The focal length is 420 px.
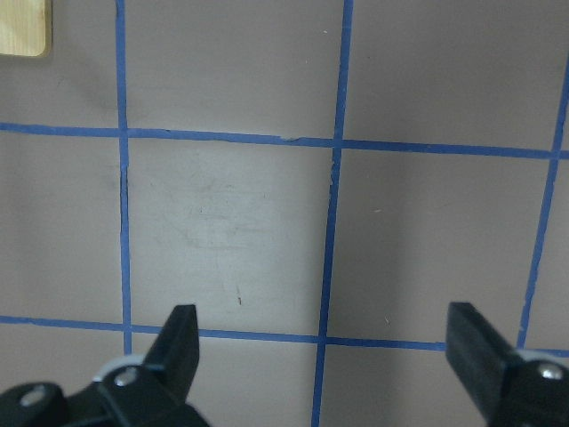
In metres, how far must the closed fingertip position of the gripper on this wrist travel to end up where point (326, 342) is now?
0.371

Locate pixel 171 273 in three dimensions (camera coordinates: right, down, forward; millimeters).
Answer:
(-144, 73, 496)

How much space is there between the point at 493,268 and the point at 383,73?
0.257 meters

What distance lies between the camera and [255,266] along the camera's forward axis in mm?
492

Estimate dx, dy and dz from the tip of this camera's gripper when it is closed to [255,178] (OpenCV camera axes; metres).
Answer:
(-0.052, -0.077, 0.312)

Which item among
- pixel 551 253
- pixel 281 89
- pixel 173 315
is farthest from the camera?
pixel 551 253

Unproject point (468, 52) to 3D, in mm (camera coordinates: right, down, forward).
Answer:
(186, -168, 439)

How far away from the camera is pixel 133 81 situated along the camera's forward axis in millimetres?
453

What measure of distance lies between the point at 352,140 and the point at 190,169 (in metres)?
0.184

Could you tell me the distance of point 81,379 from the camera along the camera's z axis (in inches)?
20.74

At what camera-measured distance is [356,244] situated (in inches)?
19.03

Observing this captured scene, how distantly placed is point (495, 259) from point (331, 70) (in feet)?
0.938

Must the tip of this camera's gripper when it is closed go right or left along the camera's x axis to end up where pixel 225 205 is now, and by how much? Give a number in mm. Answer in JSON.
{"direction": "left", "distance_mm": 88}

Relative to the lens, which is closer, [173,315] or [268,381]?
[173,315]

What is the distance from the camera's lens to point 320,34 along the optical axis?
0.439m

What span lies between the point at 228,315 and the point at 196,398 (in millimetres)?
122

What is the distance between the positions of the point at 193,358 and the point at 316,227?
35.0cm

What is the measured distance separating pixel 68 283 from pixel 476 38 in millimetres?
539

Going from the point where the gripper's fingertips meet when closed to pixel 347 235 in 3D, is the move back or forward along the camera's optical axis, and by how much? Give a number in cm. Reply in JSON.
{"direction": "forward", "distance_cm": 32.3}

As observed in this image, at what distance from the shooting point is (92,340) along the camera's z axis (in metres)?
0.515

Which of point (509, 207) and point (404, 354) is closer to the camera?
point (509, 207)

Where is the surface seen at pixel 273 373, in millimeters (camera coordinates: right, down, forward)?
(-23, 201, 518)

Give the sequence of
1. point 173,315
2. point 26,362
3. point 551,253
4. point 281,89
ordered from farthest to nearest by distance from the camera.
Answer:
point 26,362 > point 551,253 > point 281,89 > point 173,315

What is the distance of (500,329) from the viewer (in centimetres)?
50.0

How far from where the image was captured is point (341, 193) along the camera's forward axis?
1.549 feet

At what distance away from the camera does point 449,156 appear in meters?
0.461

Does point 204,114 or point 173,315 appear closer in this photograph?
point 173,315
